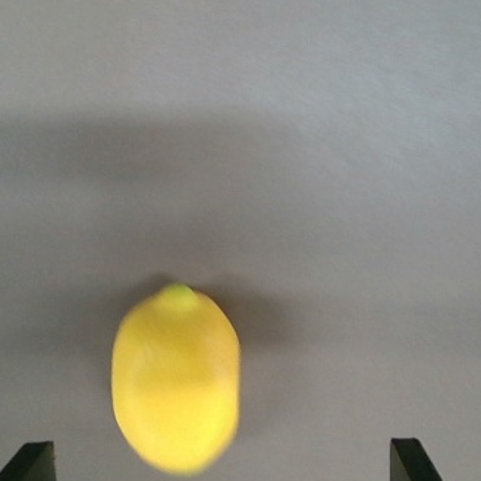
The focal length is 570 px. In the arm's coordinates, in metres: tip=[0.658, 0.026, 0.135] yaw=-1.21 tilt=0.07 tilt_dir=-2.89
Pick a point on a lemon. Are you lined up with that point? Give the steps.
Lemon: pixel (176, 346)
Where the gripper would land: (238, 309)
Gap right in the picture ≈ -0.026 m
Gap up in the picture ≈ -0.001 m
Picture right, in the arm's axes = (cos(yaw), sin(yaw)) = (cos(-1.21), sin(-1.21)) = (0.353, -0.936)
Picture up, in the arm's axes = (-sin(yaw), cos(yaw)) = (0.936, 0.353)
Move = gap right × picture right + gap up × picture up = -0.026 × (0.353, -0.936) + (-0.001) × (0.936, 0.353) = (-0.010, 0.024) m
Goal = tip + move = (0.658, 0.026) + (-0.010, 0.024) = (0.648, 0.050) m
Distance to move = √((-0.010)² + 0.024²) = 0.026 m
Lined up (within 0.02 m)? 0.026 ≥ 0.02, so no
